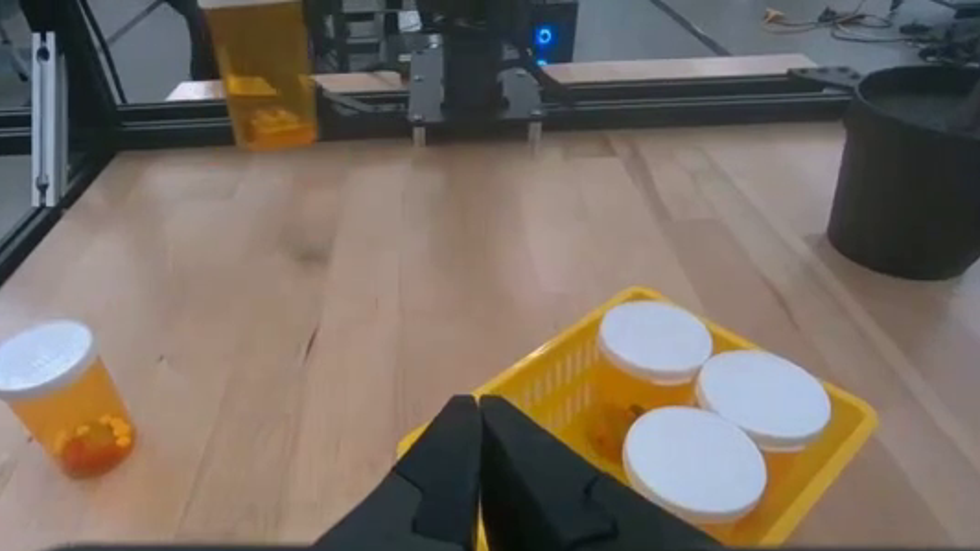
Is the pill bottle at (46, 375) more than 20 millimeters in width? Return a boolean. True
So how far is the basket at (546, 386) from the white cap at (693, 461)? 77 millimeters
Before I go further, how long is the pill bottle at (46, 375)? 76 millimeters
